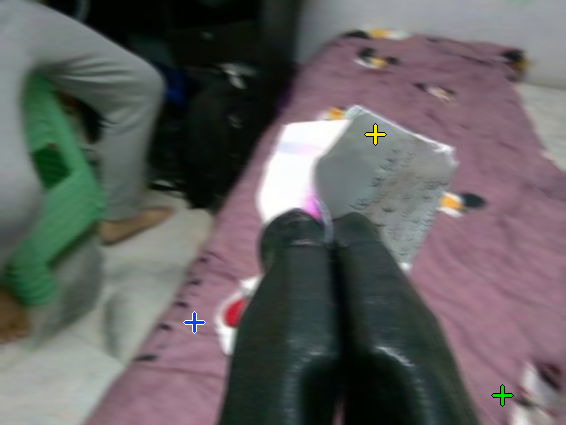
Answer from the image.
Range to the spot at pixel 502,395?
407 millimetres.
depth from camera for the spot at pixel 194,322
486 millimetres.
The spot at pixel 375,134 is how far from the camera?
116 millimetres.
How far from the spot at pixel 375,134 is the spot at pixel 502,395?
412 millimetres.
